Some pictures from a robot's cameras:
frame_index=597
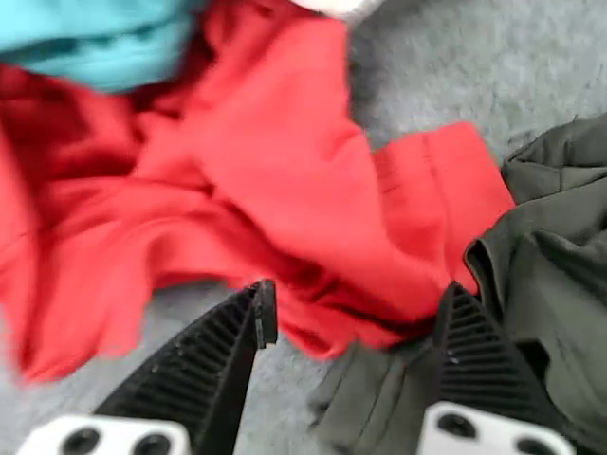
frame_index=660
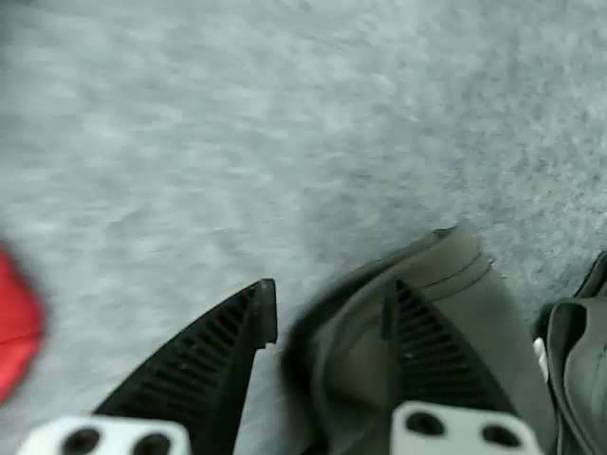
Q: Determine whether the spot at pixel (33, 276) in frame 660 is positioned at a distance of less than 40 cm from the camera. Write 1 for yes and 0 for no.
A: 1
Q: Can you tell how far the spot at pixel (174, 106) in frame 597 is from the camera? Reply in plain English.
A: The depth at the spot at pixel (174, 106) in frame 597 is 19.3 cm.
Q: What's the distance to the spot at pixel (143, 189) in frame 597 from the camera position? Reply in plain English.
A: The z-distance from the camera to the spot at pixel (143, 189) in frame 597 is 19.0 cm.
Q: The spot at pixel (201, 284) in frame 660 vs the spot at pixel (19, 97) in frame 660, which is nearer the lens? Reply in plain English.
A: Of the spot at pixel (201, 284) in frame 660 and the spot at pixel (19, 97) in frame 660, the camera is closer to the spot at pixel (19, 97) in frame 660.
